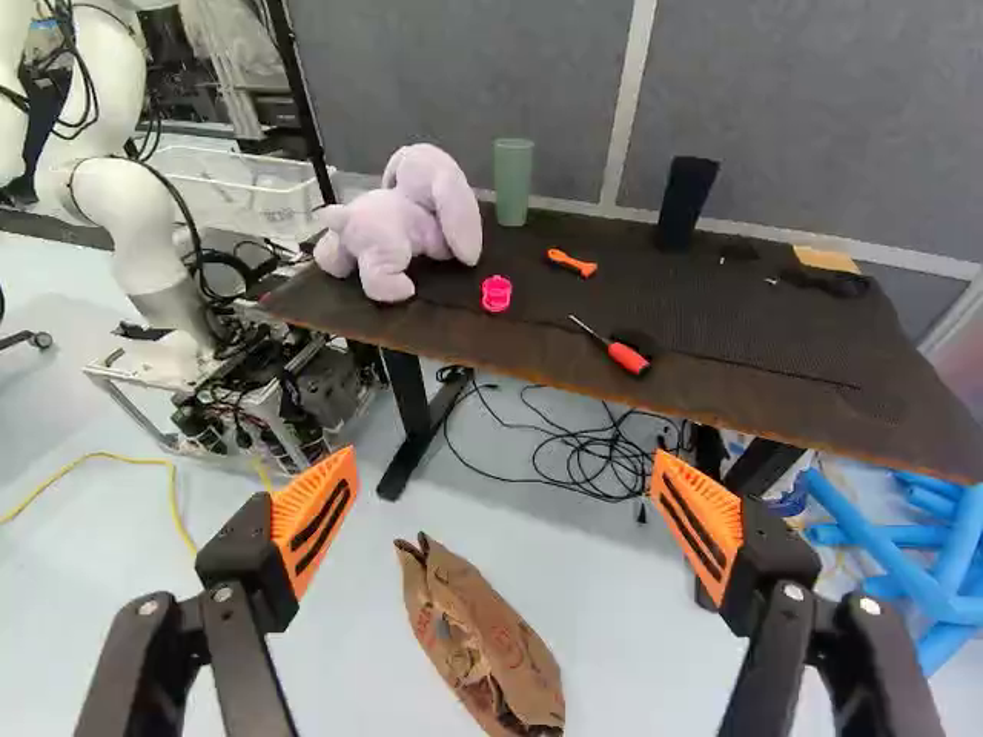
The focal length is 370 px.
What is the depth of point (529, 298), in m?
0.640
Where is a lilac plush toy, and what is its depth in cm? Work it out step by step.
Position in the image: (424, 214)
Opposite edges: (320, 266), (471, 189)
Span in pixels = √((471 - 320)² + (266 - 189)²) = 169 px
True span ≈ 29.2 cm
Depth = focal length · true span / span in pixels = 370 · 29.2 / 169 = 63.9 cm
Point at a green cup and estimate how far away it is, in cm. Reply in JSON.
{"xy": [513, 152], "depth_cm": 75.5}
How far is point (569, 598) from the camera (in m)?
0.880
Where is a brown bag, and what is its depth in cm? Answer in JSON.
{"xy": [489, 656], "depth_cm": 54.2}
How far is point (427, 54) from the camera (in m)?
0.852
